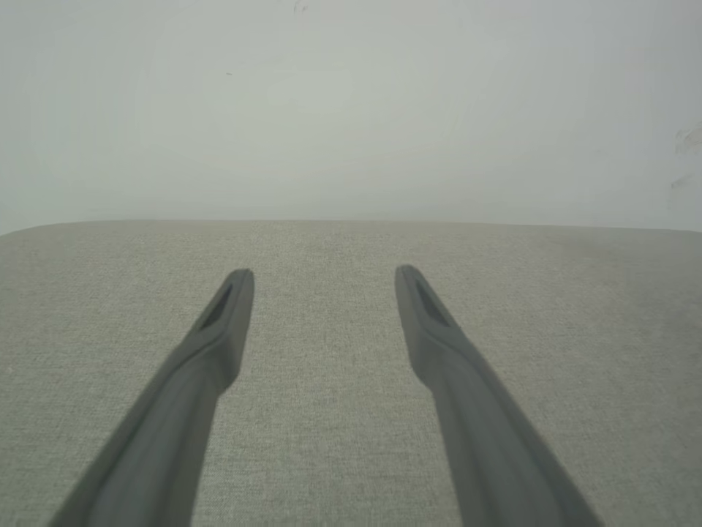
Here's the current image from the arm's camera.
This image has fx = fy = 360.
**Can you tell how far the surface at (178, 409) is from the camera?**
roughly 0.065 m

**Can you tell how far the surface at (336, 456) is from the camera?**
roughly 0.207 m

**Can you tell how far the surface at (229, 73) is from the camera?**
roughly 0.528 m

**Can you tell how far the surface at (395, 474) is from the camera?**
roughly 0.202 m

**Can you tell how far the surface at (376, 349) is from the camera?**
roughly 0.275 m

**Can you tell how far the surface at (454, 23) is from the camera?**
roughly 0.518 m

